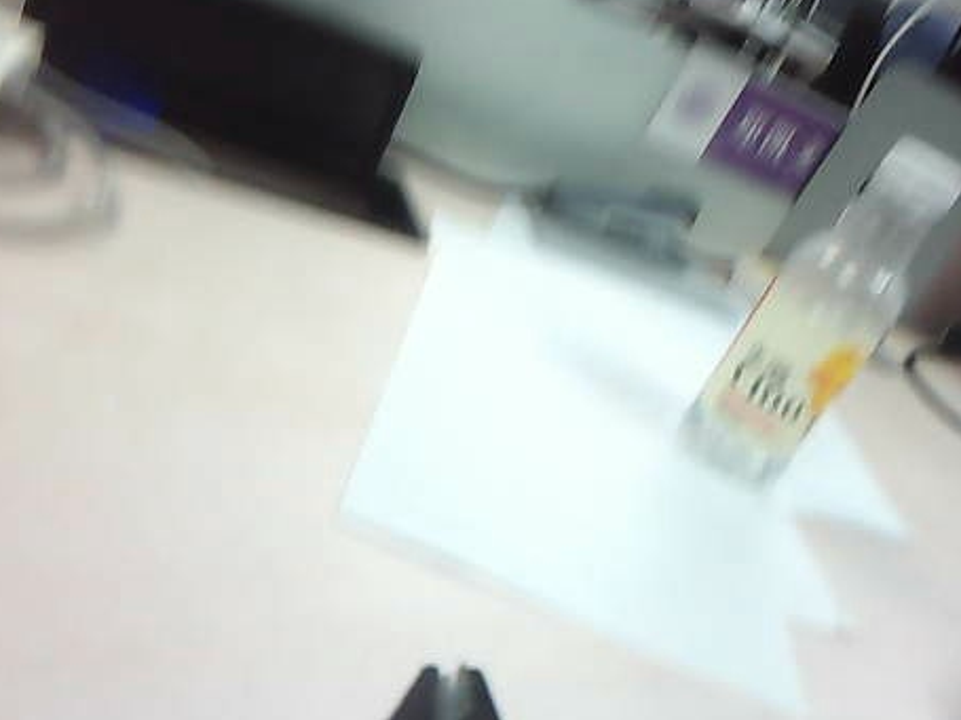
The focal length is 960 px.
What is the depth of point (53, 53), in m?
0.56
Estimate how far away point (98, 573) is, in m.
0.29
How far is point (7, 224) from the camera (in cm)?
41.1
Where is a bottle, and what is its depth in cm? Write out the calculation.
Location: (833, 302)
Endpoints: (778, 275), (879, 340)
Size in pixels = √((879 − 778)² + (340 − 275)²) = 120 px
Real size ≈ 6.1 cm
Depth = focal length × real size / size in pixels = 960 × 6.1 / 120 = 48.8 cm
